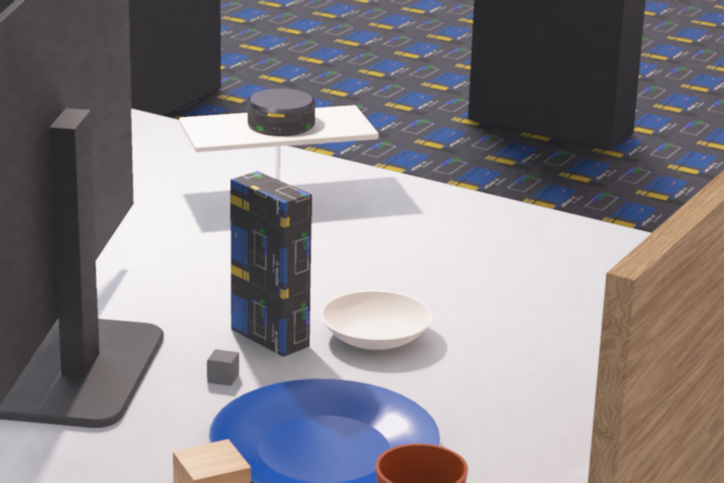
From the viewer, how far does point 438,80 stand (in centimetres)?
467.8

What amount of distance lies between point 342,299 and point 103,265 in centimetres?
31.0

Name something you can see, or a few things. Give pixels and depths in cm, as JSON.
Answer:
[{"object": "cube", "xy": [222, 367], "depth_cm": 185.7}, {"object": "box", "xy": [271, 262], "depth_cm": 189.6}]

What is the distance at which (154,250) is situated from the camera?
7.117 feet

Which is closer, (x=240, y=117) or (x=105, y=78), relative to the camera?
(x=105, y=78)

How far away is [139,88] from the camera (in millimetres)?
4265

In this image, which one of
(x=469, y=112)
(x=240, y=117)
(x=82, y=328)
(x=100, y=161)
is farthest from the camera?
(x=469, y=112)

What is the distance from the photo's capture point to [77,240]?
1789 mm

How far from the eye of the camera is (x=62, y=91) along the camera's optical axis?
70.27 inches

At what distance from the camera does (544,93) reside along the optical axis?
14.032 ft

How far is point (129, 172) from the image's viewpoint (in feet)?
6.804

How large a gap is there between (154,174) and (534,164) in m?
1.880

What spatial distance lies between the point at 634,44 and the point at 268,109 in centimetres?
215.5

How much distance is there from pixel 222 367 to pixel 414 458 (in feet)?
1.136

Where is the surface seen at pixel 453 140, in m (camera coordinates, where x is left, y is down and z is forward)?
(-0.216, -0.237, 4.276)

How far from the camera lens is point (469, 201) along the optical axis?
2.333 metres

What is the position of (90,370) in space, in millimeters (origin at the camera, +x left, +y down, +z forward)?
(279, 132, 1867)

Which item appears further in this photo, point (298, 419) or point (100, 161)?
point (100, 161)
